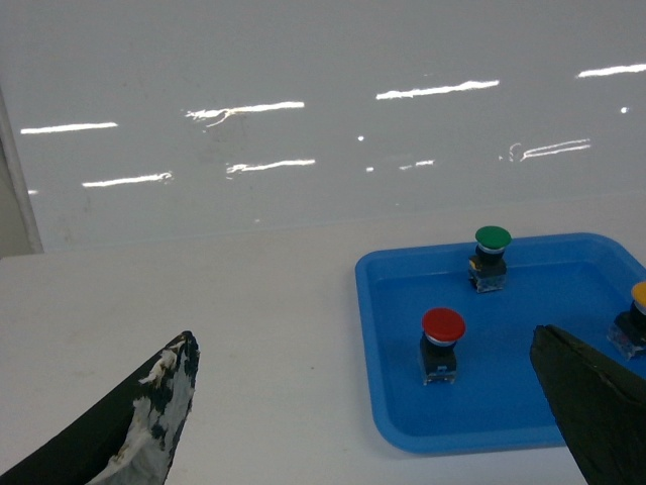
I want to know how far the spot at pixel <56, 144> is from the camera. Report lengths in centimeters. 63.3 centimeters
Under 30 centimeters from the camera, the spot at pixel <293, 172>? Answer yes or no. No
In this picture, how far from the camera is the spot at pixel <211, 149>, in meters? 0.637 meters
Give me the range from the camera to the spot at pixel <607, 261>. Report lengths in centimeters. 49.6 centimeters
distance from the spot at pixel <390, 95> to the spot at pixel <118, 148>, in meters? 0.431 meters
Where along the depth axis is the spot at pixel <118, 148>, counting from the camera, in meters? 0.635 meters
